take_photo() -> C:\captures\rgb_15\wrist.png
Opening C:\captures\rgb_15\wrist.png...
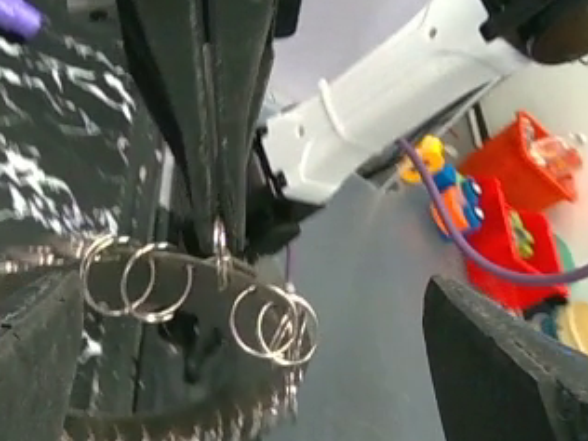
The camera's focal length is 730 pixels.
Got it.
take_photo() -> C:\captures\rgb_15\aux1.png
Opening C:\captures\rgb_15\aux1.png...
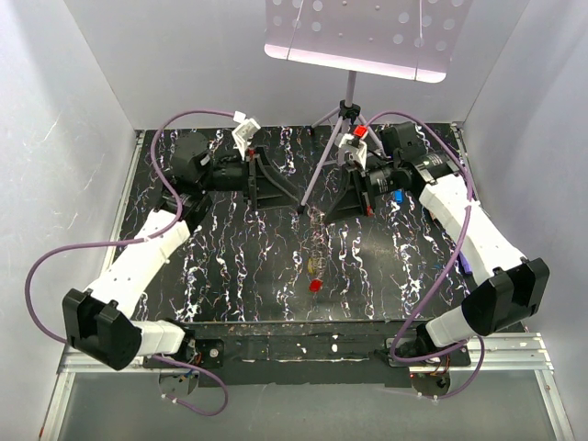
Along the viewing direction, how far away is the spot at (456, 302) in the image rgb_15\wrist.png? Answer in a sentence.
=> The distance between the lens and the spot at (456, 302) in the image rgb_15\wrist.png is 126 millimeters.
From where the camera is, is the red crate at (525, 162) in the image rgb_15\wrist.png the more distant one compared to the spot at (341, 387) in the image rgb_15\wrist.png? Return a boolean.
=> true
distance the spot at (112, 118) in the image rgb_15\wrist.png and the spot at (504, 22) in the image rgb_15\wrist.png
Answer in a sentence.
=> From the spot at (112, 118) in the image rgb_15\wrist.png to the spot at (504, 22) in the image rgb_15\wrist.png it is 385 millimeters.
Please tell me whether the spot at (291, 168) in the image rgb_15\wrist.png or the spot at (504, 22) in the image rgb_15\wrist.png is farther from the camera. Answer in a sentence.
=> For the spot at (291, 168) in the image rgb_15\wrist.png versus the spot at (504, 22) in the image rgb_15\wrist.png, the deeper object is the spot at (291, 168) in the image rgb_15\wrist.png.
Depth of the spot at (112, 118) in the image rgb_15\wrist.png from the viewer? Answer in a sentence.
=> Judging by eye, the spot at (112, 118) in the image rgb_15\wrist.png is 682 millimeters from the camera.
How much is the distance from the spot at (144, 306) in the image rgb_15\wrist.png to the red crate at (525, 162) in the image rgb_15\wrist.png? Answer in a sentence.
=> A straight line from the spot at (144, 306) in the image rgb_15\wrist.png to the red crate at (525, 162) in the image rgb_15\wrist.png would be 2622 millimeters long.
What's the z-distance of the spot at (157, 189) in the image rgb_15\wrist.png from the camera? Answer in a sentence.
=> The depth at the spot at (157, 189) in the image rgb_15\wrist.png is 679 millimeters.
